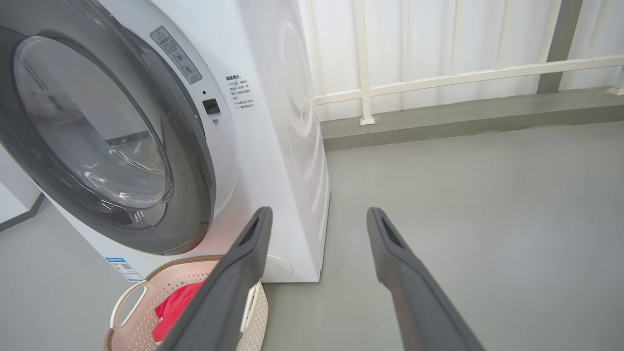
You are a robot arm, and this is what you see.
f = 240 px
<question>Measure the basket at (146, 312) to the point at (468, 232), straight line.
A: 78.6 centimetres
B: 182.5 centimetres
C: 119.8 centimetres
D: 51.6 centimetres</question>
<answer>A</answer>
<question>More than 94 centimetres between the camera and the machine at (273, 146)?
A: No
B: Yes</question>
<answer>A</answer>
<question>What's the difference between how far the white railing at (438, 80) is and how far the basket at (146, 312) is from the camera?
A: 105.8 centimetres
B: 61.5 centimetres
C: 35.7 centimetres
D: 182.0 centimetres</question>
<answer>B</answer>
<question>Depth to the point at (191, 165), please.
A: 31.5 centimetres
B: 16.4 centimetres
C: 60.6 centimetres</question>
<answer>A</answer>
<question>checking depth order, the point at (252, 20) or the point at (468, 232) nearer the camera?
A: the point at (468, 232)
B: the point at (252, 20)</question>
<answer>B</answer>
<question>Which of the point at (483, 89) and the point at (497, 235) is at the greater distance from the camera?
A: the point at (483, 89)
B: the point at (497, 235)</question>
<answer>A</answer>
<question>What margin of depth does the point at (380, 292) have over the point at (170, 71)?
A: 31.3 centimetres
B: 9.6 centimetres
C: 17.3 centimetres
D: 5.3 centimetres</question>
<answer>C</answer>
